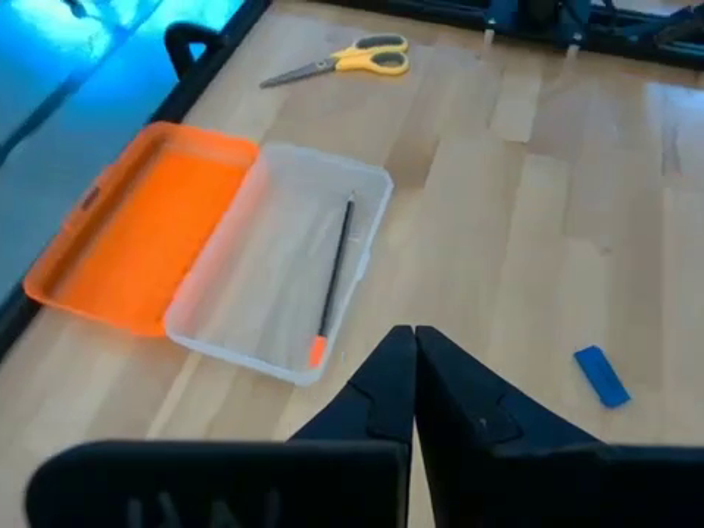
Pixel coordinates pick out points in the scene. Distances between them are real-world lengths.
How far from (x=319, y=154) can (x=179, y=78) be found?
0.852 ft

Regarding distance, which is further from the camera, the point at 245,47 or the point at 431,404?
the point at 245,47

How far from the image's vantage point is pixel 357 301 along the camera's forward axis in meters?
0.420

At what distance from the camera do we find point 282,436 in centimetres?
36.2

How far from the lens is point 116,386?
0.387 metres

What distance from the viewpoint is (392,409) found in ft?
0.218

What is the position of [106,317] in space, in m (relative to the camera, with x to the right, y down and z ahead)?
(-0.213, 0.047, 0.418)

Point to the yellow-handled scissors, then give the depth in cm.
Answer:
[342,62], 59.3 cm

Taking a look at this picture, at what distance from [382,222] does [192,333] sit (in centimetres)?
20.1

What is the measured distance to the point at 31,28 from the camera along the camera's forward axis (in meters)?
2.206

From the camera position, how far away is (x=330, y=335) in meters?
0.388

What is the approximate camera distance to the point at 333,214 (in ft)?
1.532

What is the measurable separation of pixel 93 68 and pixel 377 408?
2.436 meters

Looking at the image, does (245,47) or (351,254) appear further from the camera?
(245,47)

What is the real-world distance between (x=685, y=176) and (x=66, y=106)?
215.2 centimetres

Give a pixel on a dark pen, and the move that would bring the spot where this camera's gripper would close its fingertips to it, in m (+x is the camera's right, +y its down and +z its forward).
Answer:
(335,279), offset (-0.029, -0.006, 0.317)

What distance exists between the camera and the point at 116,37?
7.128ft

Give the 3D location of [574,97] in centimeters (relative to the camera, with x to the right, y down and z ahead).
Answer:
(26.4, -19.8, 55.4)

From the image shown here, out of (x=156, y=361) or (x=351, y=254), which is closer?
(x=156, y=361)
